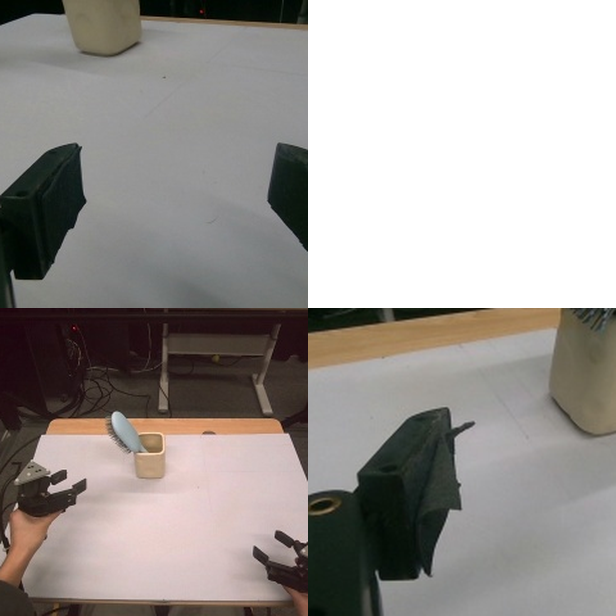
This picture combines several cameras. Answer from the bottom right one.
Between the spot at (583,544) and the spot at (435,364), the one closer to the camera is the spot at (583,544).
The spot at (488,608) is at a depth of eight inches.
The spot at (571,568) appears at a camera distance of nine inches.
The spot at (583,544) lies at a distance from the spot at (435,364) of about nine inches.
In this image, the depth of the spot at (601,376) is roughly ten inches.
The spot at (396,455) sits three inches from the camera.
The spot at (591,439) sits twelve inches from the camera.
